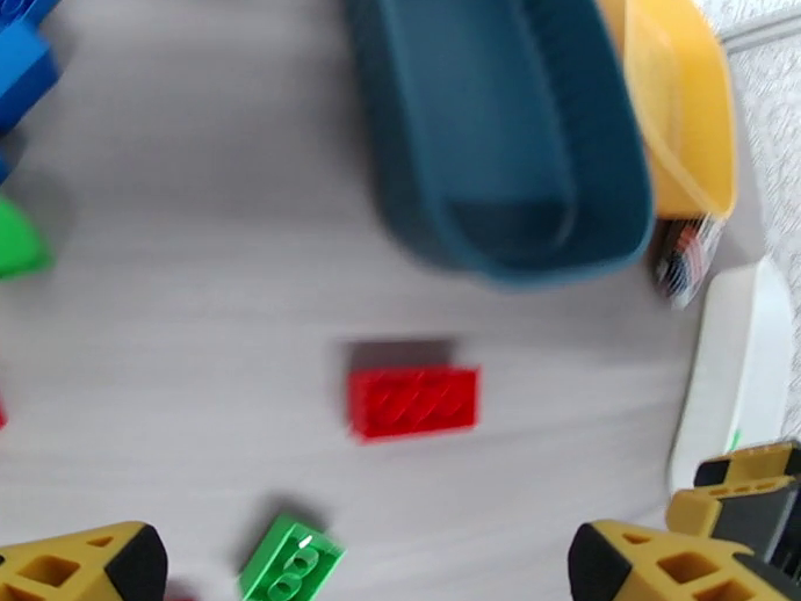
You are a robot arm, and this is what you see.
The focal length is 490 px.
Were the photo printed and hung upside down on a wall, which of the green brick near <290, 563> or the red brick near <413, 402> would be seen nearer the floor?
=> the red brick
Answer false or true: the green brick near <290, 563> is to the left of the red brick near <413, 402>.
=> true
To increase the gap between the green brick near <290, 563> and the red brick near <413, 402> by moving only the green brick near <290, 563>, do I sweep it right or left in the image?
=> left
